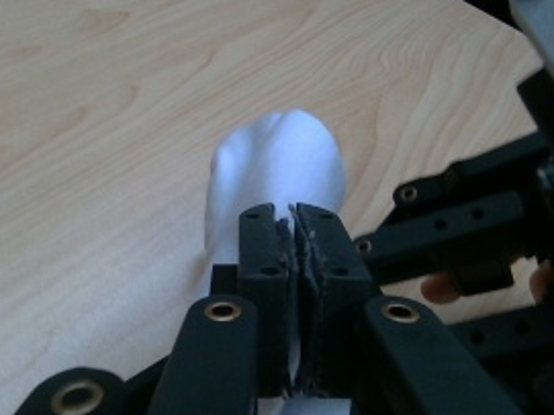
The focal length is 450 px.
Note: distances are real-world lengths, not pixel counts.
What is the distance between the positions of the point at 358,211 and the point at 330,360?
0.157 m

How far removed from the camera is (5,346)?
145 mm

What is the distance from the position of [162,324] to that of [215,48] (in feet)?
0.634

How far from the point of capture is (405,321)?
6.7 cm

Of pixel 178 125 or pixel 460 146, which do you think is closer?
pixel 178 125

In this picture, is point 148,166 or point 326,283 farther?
point 148,166

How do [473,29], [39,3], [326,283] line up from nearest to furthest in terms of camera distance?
[326,283], [39,3], [473,29]

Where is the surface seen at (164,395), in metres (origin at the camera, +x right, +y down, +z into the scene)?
(-0.014, 0.023, 0.052)

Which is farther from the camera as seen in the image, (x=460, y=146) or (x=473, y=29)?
(x=473, y=29)

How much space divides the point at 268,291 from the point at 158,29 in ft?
0.851

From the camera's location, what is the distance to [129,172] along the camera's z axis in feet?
0.677

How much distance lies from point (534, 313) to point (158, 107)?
202 mm

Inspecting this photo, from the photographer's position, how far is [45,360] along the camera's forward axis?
0.146 m

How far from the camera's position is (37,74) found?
0.232 meters

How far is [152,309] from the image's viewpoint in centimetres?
16.8

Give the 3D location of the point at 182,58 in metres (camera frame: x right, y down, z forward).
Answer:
(-0.059, -0.092, 0.273)

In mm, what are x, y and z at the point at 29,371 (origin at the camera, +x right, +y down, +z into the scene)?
(-84, 56, 142)

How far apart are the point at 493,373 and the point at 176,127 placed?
0.187 meters

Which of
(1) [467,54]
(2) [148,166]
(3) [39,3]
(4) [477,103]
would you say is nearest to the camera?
(2) [148,166]

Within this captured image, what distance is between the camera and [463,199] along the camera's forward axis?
0.470ft

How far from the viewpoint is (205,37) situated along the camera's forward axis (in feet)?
0.960

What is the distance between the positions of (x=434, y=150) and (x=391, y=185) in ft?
0.164

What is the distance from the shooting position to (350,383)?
79 mm
